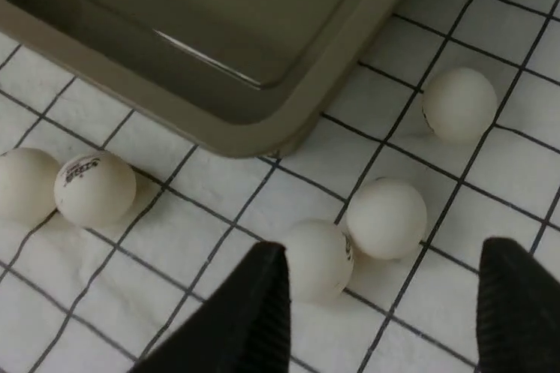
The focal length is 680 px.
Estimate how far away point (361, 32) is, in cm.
31.7
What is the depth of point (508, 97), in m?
0.402
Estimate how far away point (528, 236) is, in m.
0.360
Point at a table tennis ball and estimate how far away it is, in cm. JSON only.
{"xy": [459, 101], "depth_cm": 36.2}
